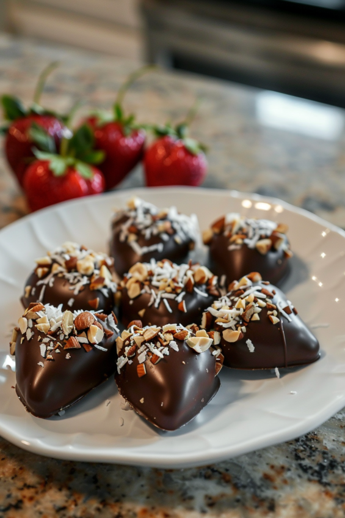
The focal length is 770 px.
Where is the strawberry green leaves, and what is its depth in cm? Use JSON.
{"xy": [69, 151], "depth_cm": 39.2}
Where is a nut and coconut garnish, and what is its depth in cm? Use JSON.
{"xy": [63, 329], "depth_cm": 29.2}
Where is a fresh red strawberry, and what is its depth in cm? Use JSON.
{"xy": [119, 137], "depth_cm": 40.6}
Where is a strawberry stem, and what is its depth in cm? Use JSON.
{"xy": [130, 82], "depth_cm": 45.6}
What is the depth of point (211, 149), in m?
0.480
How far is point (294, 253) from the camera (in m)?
0.349
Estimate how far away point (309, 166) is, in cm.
45.7
